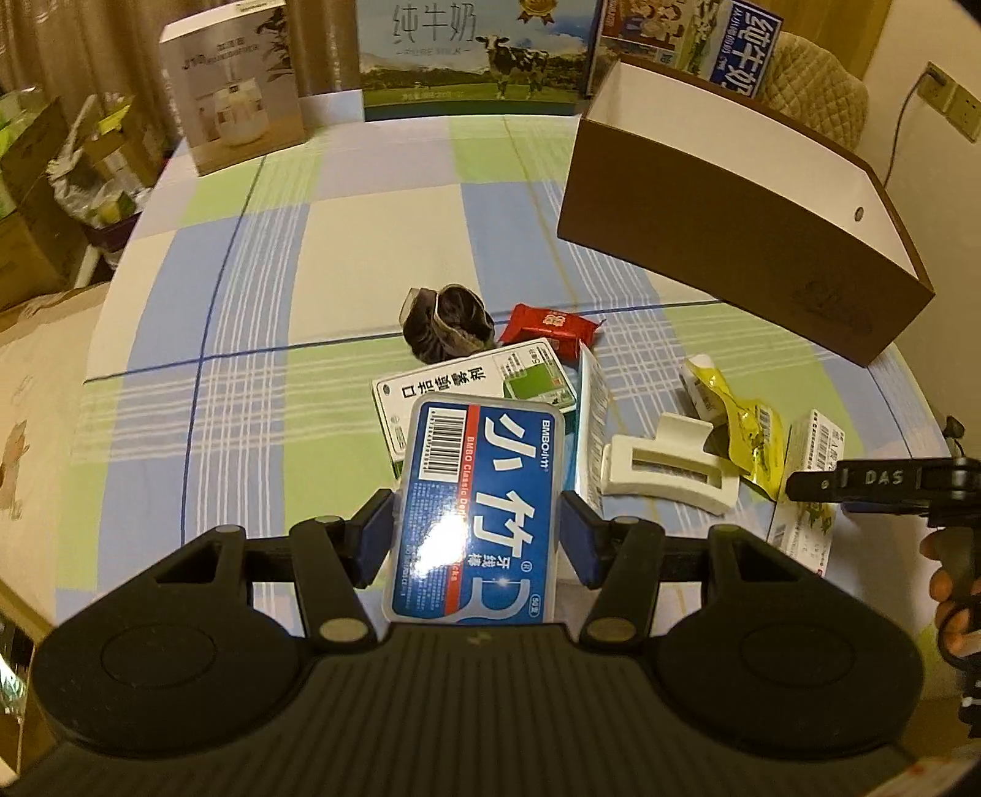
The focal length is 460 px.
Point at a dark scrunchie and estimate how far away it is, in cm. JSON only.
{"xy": [447, 325], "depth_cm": 27.5}
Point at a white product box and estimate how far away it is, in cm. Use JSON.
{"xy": [238, 85], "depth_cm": 35.0}
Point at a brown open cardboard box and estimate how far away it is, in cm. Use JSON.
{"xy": [737, 202], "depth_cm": 27.8}
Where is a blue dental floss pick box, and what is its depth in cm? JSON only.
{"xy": [478, 497], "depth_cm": 13.6}
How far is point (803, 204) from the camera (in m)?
0.45
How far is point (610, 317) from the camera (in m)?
0.34
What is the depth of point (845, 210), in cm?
40.6
